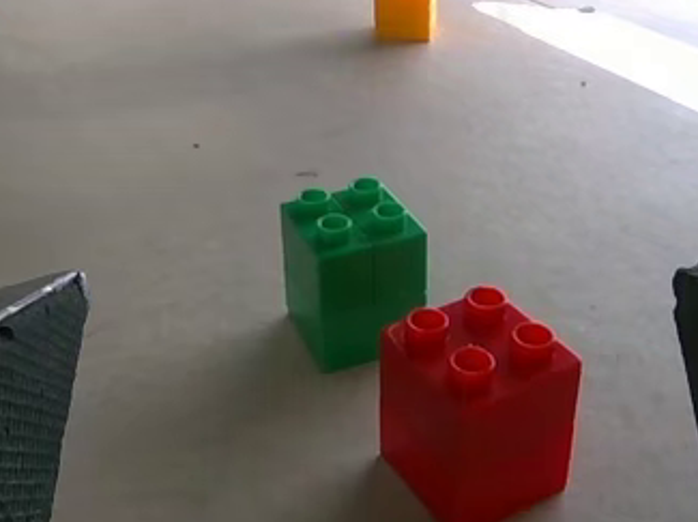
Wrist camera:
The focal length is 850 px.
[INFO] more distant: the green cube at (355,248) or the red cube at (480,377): green cube
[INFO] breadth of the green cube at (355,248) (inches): 1.5
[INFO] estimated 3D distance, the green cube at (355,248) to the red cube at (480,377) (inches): 2.4
